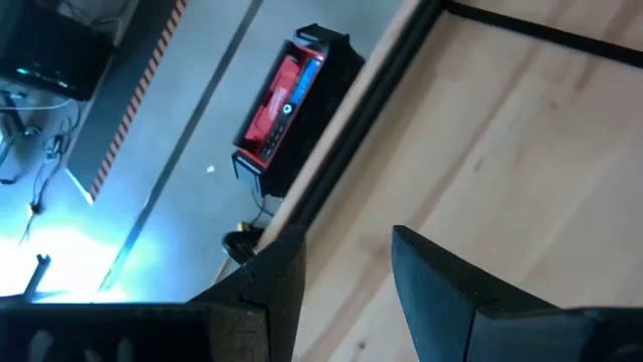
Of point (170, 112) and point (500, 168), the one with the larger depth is point (170, 112).
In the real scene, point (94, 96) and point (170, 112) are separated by 932 millimeters, point to point.
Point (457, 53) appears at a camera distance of 306 millimeters.
